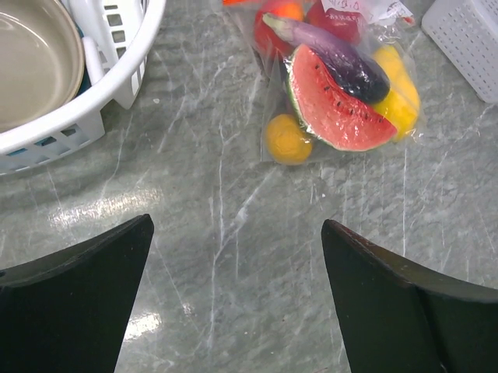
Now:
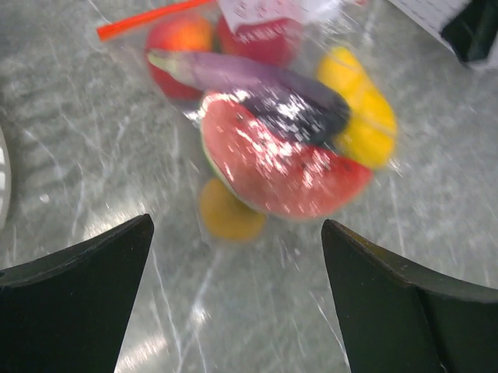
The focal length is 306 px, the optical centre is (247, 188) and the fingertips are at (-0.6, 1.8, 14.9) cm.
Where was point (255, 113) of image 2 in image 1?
[327, 67]
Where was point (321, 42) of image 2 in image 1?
[379, 38]
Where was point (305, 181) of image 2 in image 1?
[350, 122]
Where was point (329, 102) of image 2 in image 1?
[378, 73]
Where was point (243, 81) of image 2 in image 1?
[324, 45]
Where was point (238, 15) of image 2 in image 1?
[330, 2]
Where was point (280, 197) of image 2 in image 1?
[330, 128]
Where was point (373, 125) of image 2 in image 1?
[403, 102]
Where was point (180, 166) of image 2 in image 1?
[253, 107]
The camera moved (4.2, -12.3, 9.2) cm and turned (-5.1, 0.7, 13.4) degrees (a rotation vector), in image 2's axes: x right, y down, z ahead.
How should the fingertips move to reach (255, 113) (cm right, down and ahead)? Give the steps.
Same point in image 1: (327, 67)
Lens distortion: small
Corrected for the turn = (327, 67) rotated by (5.1, -0.7, -13.4) degrees = (292, 19)
Disparity in y = 19 - 113 = -94 px
Pixels from centre = 19 - 188 = -169 px
Depth = (focal length × move down - pixels from centre × move ahead) / disparity = (306 × (-12.3) - (-169) × 9.2) / (-94) = (-3763.8 - (-1554.8)) / (-94) = -2209 / (-94) = 23.5 cm
Right of the camera = (x - centre x) × depth / focal length = (255 - 247) × 23.5 / 306 = 0.6 cm
Down from the camera = (y - centre y) × depth / focal length = (113 - 188) × 23.5 / 306 = -5.8 cm
Offset = (right, down, depth) - fingertips = (0.6, -5.8, 23.5) - (-0.6, 1.8, 14.9) = (1.2, -7.6, 8.6) cm
Is that point where the fingertips would close? no
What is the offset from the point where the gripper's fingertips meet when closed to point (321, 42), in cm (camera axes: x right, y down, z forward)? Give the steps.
Same point in image 1: (379, 38)
Lens distortion: small
Corrected for the turn = (379, 38) rotated by (5.1, -0.7, -13.4) degrees = (338, -24)
Disparity in y = -24 - 42 = -66 px
Pixels from centre = -24 - 188 = -212 px
Depth = (focal length × move down - pixels from centre × move ahead) / disparity = (306 × (-12.3) - (-212) × 9.2) / (-66) = (-3763.8 - (-1950.4)) / (-66) = -1813.4 / (-66) = 27.5 cm
Right of the camera ≈ 6.7 cm
Down from the camera ≈ -13.3 cm
Offset = (right, down, depth) - fingertips = (6.7, -13.3, 27.5) - (-0.6, 1.8, 14.9) = (7.3, -15.1, 12.6) cm
Is that point where the fingertips would close? no
